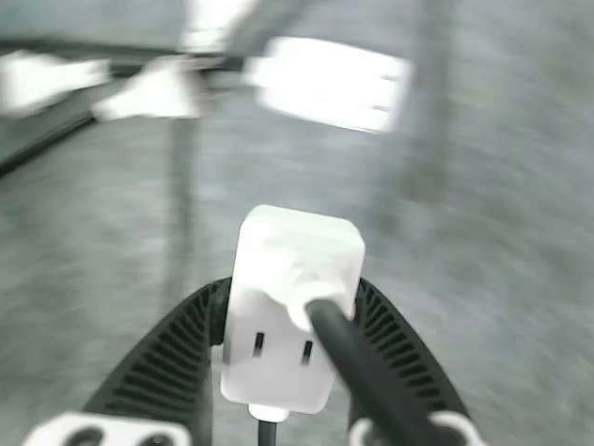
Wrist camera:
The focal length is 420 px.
the surface at column 378, row 210 camera range: 19.8 cm
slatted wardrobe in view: No
socket pixel: column 295, row 244
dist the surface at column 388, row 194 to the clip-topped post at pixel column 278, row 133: No clip-topped post in this image
